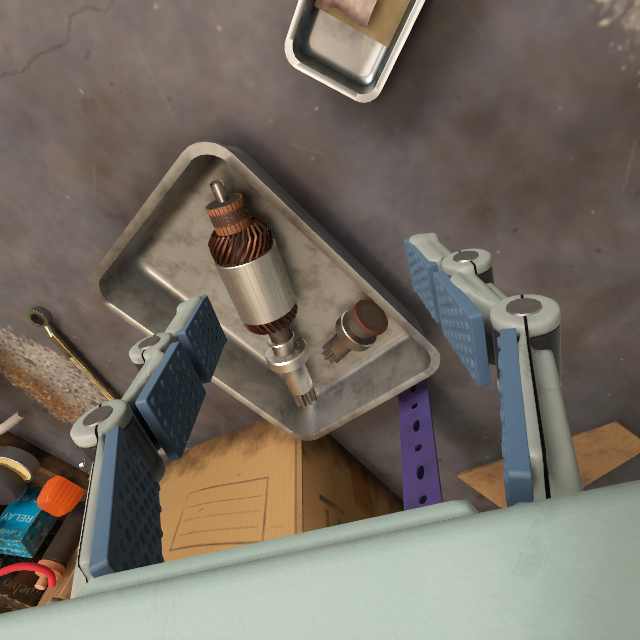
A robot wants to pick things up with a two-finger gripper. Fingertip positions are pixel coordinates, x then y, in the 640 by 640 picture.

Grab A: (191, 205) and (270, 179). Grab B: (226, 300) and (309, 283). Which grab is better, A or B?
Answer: B

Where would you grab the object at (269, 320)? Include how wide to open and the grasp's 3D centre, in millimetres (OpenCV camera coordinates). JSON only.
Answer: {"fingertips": [[214, 263], [291, 246]], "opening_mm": 72, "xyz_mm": [-58, -55, 358]}

